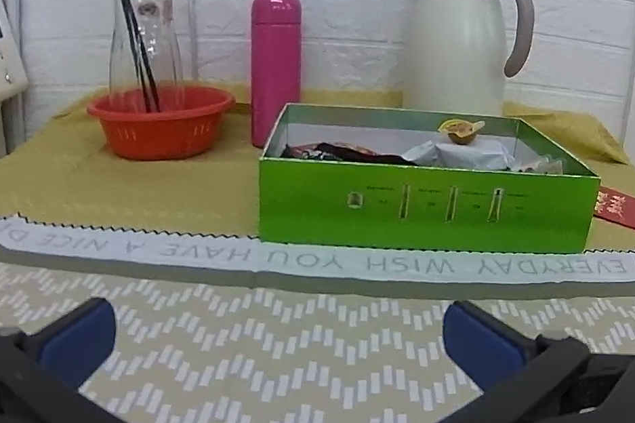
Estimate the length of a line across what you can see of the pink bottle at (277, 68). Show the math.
Actual size ≈ 6.2 cm
Opposite edges: (250, 68), (301, 68)
Size in the image = 301 - 250 = 51 px
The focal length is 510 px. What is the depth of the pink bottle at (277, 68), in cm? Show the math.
Distance = focal length × actual size / size in the image = 510 × 6.2 / 51 = 62.0 cm
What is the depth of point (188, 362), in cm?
25.8
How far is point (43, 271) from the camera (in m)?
0.34
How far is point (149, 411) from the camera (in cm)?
22.1
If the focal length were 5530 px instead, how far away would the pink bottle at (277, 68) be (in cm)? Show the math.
Distance = focal length × actual size / size in the image = 5530 × 6.2 / 51 = 672.3 cm
